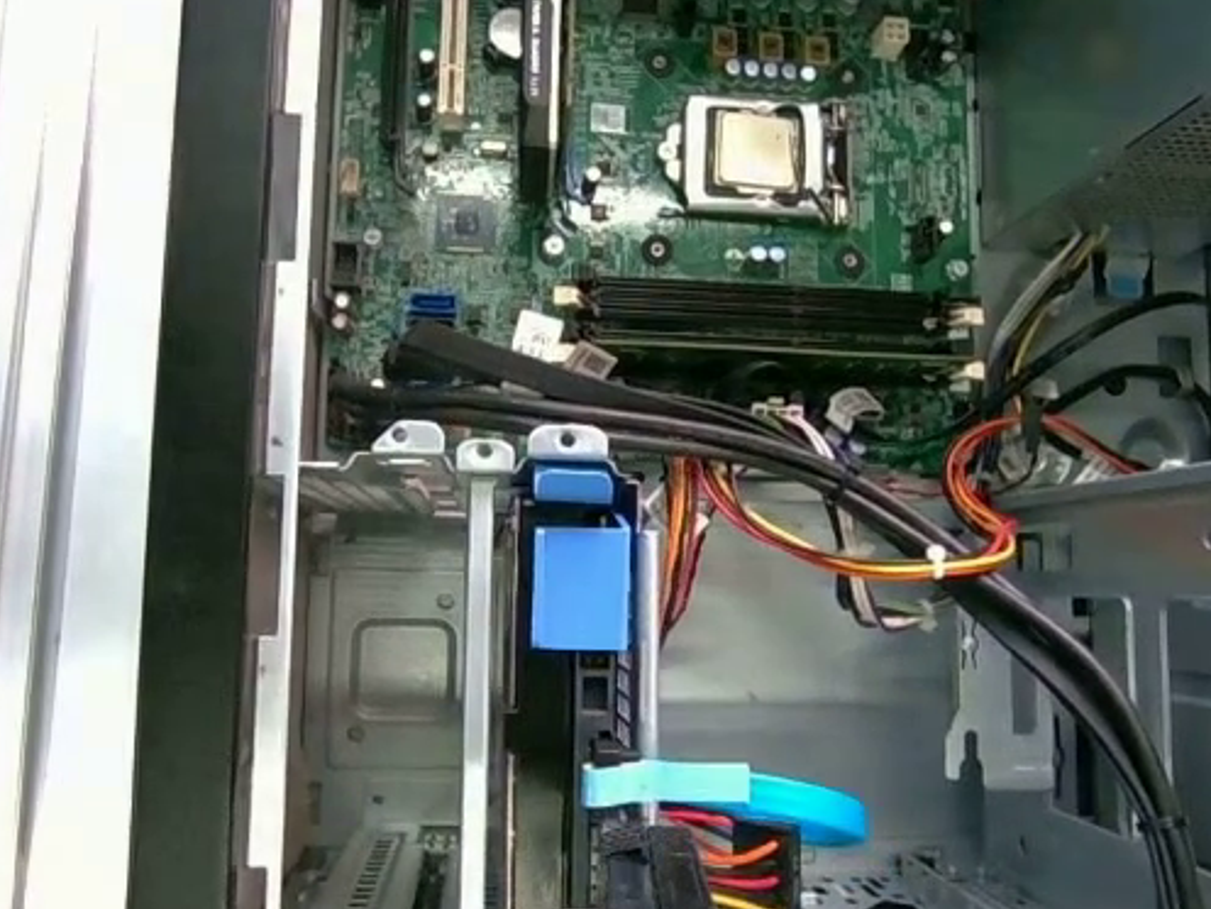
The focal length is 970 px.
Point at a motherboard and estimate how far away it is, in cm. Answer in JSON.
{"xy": [653, 125], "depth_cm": 36.6}
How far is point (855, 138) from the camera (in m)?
0.375
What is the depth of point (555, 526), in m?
0.208
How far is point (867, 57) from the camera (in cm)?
37.8
